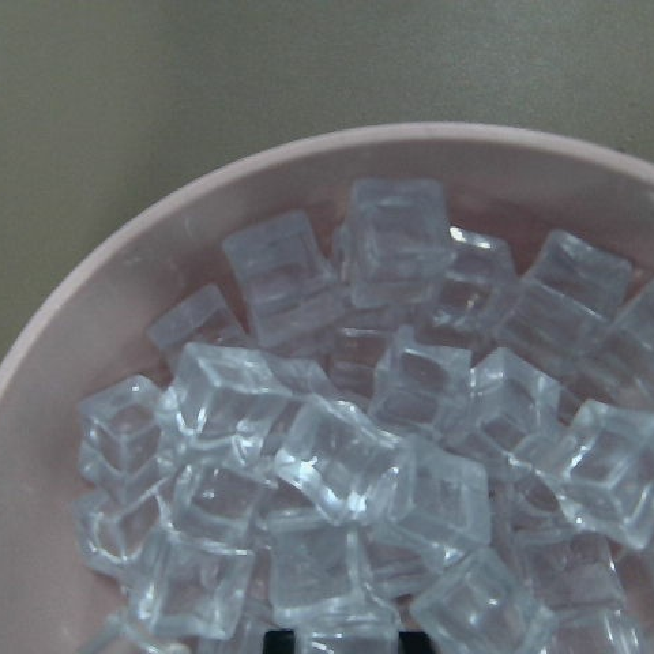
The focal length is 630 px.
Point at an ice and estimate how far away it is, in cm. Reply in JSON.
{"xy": [615, 469], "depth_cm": 14.3}
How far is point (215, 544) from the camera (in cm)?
16.4
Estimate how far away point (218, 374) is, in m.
0.147
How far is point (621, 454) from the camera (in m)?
0.143
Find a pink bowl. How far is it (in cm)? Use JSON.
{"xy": [12, 592], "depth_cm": 15.0}
